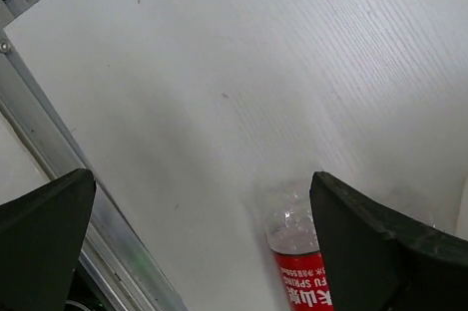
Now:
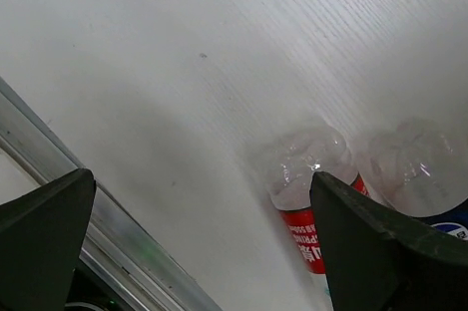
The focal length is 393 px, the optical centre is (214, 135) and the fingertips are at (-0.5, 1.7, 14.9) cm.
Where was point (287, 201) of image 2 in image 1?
[282, 243]
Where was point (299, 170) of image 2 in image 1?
[299, 219]
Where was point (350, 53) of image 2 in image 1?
[359, 117]
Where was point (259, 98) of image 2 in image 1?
[270, 143]
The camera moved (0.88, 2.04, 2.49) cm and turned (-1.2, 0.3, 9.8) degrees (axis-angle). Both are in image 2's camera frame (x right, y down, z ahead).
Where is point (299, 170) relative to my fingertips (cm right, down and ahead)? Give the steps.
Same point in image 1: (299, 219)
Lens distortion: small
With the camera's turn undone = (299, 219) rotated by (1.2, -0.3, -9.8) degrees = (309, 195)
Shift in y = 195 − 170 = 25 px
Pixels from centre = 195 − 135 = 60 px
Depth = (focal length × move down − pixels from centre × move ahead) ÷ shift = (393 × 2.04 − 60 × 2.49) ÷ 25 = (801.72 − 149.4) ÷ 25 = 652.32 ÷ 25 = 26.1 cm
Right of the camera = (x − centre x) × depth ÷ focal length = (299 − 214) × 26.1 ÷ 393 = 5.6 cm
Down from the camera = (y − centre y) × depth ÷ focal length = (170 − 135) × 26.1 ÷ 393 = 2.3 cm
From the fingertips = (right, down, depth) − fingertips = (5.6, 2.3, 26.1) − (-0.5, 1.7, 14.9) = (6.1, 0.6, 11.2) cm
If I closed now, would that point be between the fingertips? no
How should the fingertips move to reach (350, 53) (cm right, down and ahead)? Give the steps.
Same point in image 1: (359, 117)
Lens distortion: small
With the camera's turn undone = (359, 117) rotated by (1.2, -0.3, -9.8) degrees = (351, 85)
Shift in y = 85 − 53 = 32 px
Pixels from centre = 85 − 135 = -50 px
Depth = (focal length × move down − pixels from centre × move ahead) ÷ shift = (393 × 2.04 − (-50) × 2.49) ÷ 32 = (801.72 − (-124.5)) ÷ 32 = 926.22 ÷ 32 = 28.9 cm
Right of the camera = (x − centre x) × depth ÷ focal length = (350 − 214) × 28.9 ÷ 393 = 10.0 cm
Down from the camera = (y − centre y) × depth ÷ focal length = (53 − 135) × 28.9 ÷ 393 = -6.0 cm
From the fingertips = (right, down, depth) − fingertips = (10.0, -6.0, 28.9) − (-0.5, 1.7, 14.9) = (10.5, -7.7, 14.0) cm
If I closed now, would that point be between the fingertips? no
